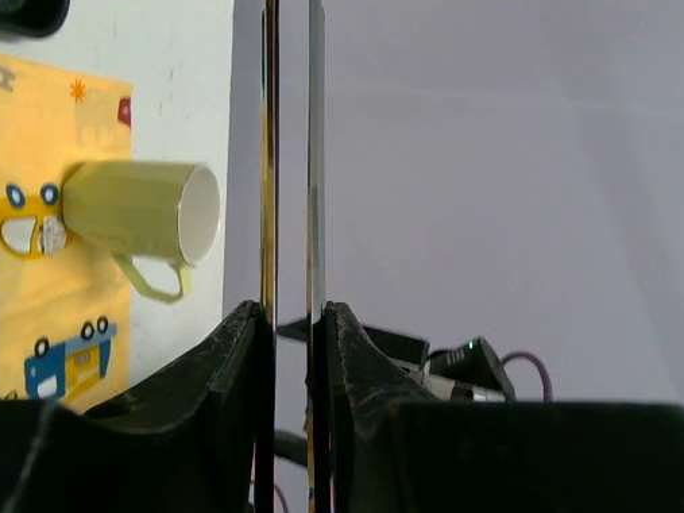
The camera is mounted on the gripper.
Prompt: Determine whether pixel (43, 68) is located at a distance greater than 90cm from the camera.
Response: no

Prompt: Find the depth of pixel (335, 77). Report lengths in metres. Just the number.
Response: 0.750

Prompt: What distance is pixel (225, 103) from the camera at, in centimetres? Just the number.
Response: 70.3

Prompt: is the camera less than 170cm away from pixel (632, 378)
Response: yes

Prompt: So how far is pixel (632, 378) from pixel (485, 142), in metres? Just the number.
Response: 0.392

